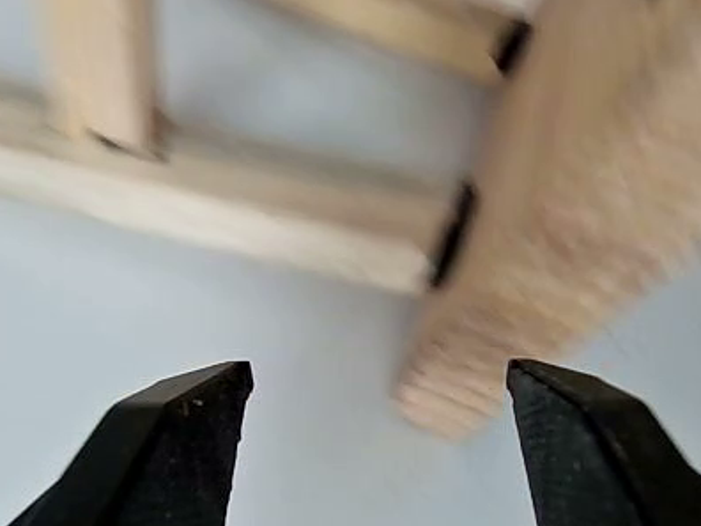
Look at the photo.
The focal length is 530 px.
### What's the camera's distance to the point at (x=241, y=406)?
The range from the camera to the point at (x=241, y=406) is 9.7cm.

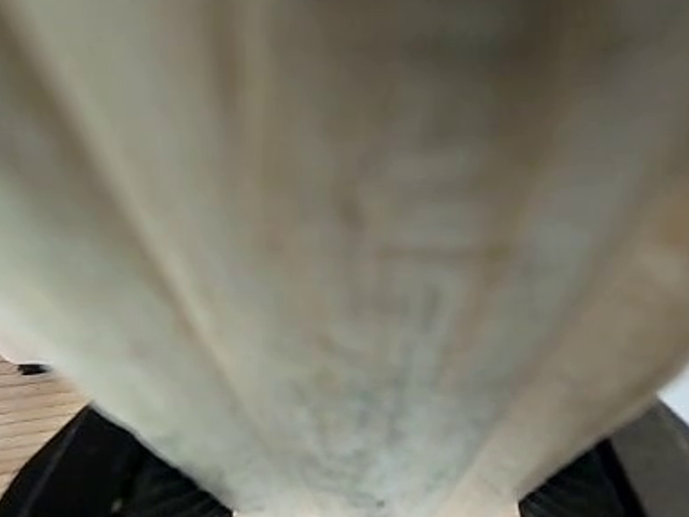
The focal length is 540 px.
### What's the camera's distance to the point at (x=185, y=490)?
The range from the camera to the point at (x=185, y=490) is 6.4cm.

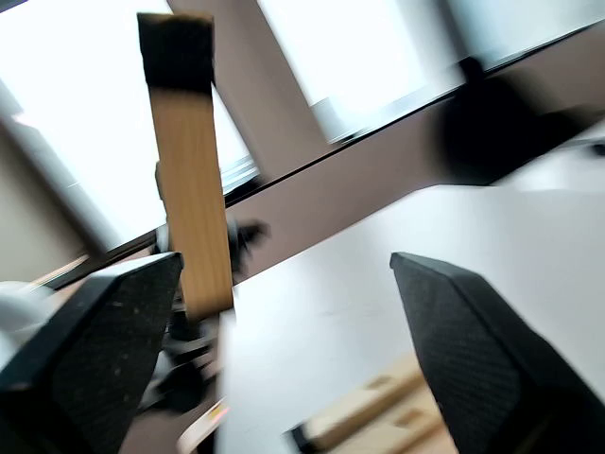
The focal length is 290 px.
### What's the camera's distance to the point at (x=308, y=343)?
The range from the camera to the point at (x=308, y=343) is 48.2cm.

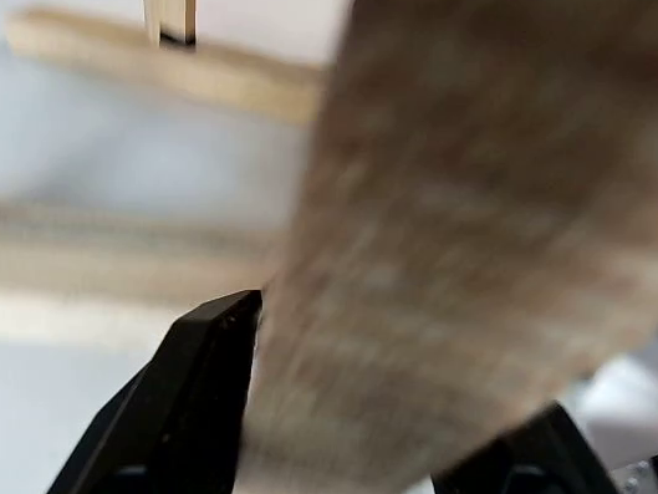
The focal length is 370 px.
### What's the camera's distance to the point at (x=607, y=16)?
The range from the camera to the point at (x=607, y=16) is 4.3cm.

